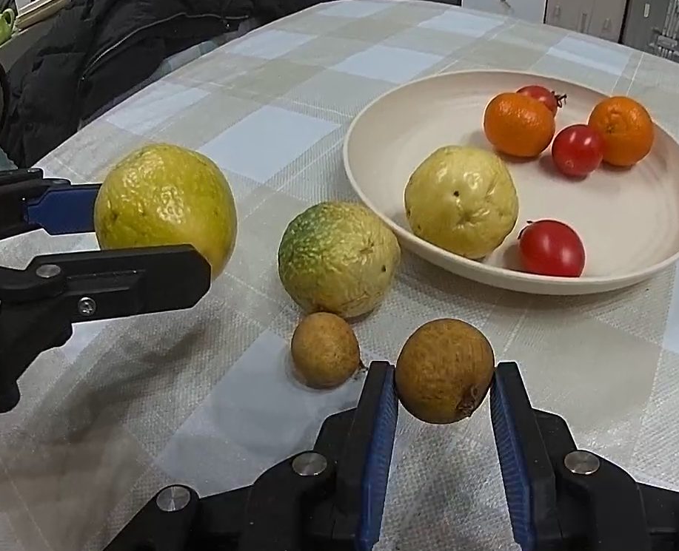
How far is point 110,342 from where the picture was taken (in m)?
0.196

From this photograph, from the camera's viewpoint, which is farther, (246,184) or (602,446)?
(246,184)

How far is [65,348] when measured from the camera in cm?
19.8

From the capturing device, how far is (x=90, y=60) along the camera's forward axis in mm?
592

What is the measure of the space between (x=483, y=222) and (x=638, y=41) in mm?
1718

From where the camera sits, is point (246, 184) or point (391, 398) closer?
point (391, 398)

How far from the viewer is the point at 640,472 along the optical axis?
0.121m

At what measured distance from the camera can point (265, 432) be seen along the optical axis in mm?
158

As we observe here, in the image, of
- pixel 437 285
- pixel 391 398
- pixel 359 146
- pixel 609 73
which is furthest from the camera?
pixel 609 73

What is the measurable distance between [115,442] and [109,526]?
35mm

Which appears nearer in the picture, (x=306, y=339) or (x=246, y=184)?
(x=306, y=339)

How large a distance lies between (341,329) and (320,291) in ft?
0.050

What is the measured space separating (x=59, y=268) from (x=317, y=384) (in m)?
0.098

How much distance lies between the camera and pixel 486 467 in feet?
0.445

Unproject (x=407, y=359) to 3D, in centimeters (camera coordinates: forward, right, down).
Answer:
(11.4, 1.7, 2.1)

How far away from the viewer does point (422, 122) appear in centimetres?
27.6

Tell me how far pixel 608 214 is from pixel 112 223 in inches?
8.86

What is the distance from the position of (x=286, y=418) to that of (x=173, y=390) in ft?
0.170

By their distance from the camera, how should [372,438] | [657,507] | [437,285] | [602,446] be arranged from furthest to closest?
[437,285]
[602,446]
[372,438]
[657,507]

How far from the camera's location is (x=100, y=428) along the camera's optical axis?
6.55 inches

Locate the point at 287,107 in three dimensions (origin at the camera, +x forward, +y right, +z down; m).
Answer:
(0.326, -0.043, -0.125)

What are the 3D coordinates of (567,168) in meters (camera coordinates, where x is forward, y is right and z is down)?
(0.221, 0.123, -0.059)

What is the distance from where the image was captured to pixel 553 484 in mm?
68
